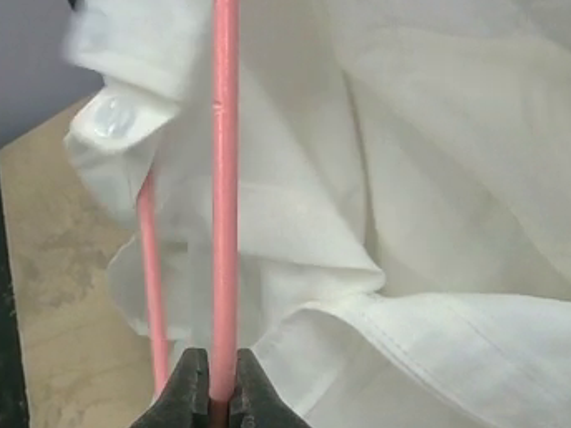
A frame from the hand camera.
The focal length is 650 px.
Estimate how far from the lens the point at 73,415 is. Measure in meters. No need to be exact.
0.40 m
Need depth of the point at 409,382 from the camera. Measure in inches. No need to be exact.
9 in
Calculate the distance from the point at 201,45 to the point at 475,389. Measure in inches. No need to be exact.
5 in
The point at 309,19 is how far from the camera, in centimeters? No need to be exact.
20 cm
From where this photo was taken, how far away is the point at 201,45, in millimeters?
173 mm
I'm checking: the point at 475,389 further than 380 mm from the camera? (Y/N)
N
